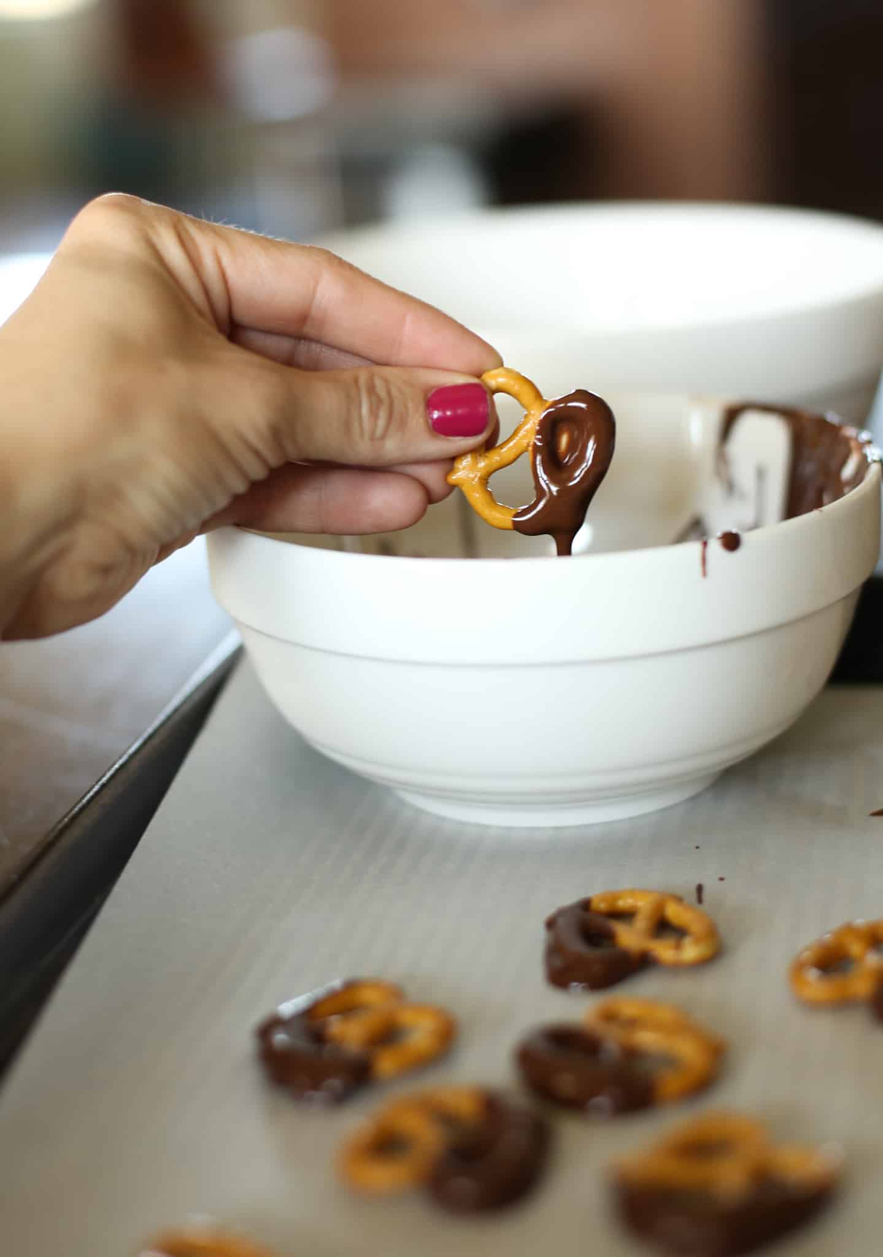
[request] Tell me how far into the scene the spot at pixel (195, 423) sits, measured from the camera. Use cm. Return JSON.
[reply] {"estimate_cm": 53.6}
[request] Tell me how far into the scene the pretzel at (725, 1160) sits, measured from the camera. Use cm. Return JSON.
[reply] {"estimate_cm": 43.5}
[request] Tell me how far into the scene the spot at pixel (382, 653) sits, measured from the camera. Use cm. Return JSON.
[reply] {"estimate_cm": 53.7}
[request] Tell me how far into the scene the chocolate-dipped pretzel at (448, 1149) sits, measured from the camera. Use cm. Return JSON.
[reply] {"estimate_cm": 44.2}
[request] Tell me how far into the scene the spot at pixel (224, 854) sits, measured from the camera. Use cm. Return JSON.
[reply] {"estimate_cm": 57.5}
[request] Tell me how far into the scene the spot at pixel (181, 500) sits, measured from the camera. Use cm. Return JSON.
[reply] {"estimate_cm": 54.6}
